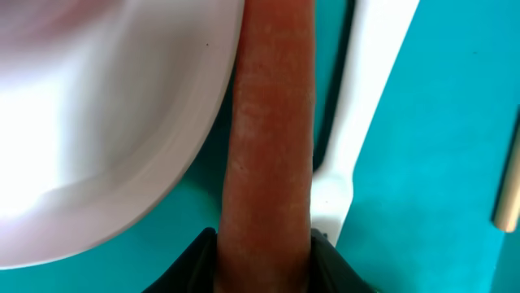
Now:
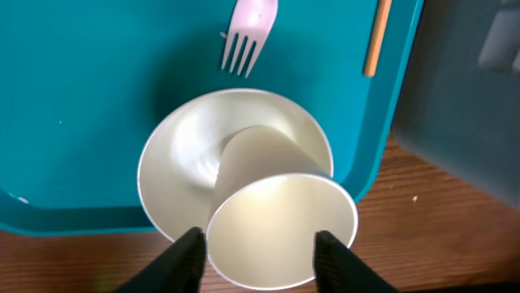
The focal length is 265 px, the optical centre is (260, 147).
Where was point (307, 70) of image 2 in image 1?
[403, 235]
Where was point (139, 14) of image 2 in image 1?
[167, 228]
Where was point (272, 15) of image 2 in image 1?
[347, 200]
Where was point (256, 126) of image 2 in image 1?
out of view
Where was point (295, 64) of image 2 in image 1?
[384, 233]
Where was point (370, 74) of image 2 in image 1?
[504, 229]
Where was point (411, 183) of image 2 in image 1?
out of view
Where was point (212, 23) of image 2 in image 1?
hidden
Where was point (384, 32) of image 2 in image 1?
out of view
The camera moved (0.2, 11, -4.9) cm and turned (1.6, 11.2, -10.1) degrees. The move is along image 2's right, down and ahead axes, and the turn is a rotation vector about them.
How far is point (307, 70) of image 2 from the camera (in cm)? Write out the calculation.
Same point in image 1: (403, 235)
Lens distortion: small
Without the rotation = (403, 235) rotated by (-1.6, -11.2, 10.1) degrees = (327, 254)
Disparity in y = 254 - 70 = 184 px
Pixels from centre = 254 - 147 = 107 px
Depth = (focal length * move down - pixels from centre * move ahead) / disparity = (265 * 11 - 107 * (-4.9)) / 184 = (2915 - (-524.3)) / 184 = 3439.3 / 184 = 18.7 cm
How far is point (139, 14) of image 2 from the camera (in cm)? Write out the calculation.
Same point in image 1: (167, 228)
Lens distortion: small
Without the rotation = (167, 228) rotated by (-1.6, -11.2, 10.1) degrees = (87, 220)
Disparity in y = 220 - 14 = 206 px
Pixels from centre = 220 - 147 = 73 px
Depth = (focal length * move down - pixels from centre * move ahead) / disparity = (265 * 11 - 73 * (-4.9)) / 206 = (2915 - (-357.7)) / 206 = 3272.7 / 206 = 15.9 cm
